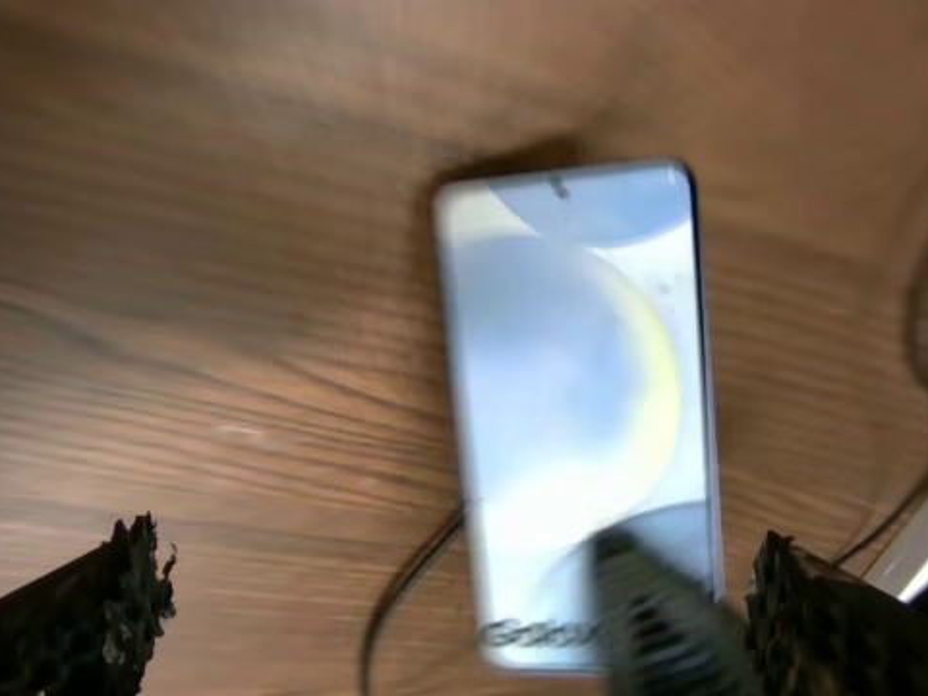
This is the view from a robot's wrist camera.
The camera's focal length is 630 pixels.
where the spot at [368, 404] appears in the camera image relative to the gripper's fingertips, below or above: Above.
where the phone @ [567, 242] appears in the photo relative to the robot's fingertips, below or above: Above.
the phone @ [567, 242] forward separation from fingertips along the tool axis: 4 in.
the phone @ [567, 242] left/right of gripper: Right.
